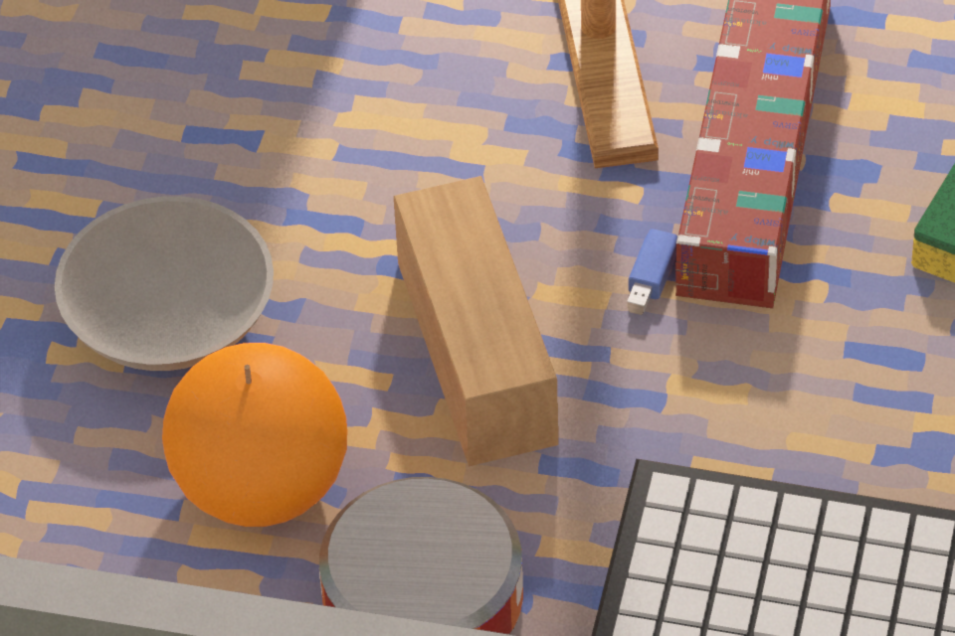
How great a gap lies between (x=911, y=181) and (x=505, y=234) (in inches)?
7.45

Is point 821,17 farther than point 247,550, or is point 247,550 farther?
point 821,17

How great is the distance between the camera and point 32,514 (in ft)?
5.512

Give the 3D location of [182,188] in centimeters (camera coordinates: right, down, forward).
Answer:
(-13.7, -6.0, 179.7)

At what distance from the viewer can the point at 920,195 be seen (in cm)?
178.1

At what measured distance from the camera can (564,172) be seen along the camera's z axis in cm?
179.6

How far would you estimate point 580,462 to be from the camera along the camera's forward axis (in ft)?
5.542

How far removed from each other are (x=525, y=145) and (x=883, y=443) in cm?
23.6

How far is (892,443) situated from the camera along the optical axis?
5.547 ft

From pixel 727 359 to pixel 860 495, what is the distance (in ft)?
0.335

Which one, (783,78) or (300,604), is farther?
(783,78)

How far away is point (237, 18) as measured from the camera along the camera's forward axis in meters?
1.865

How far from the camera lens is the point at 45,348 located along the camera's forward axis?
1.739 meters

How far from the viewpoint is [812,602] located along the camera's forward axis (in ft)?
5.308

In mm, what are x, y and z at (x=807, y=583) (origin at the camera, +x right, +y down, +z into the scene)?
(138, 112, 1628)

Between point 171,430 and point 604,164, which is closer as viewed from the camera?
point 171,430

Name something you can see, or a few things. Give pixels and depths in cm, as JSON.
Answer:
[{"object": "plug", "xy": [651, 269], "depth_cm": 174.2}, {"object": "can", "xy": [425, 556], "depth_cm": 161.7}]

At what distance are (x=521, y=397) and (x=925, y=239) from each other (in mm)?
207
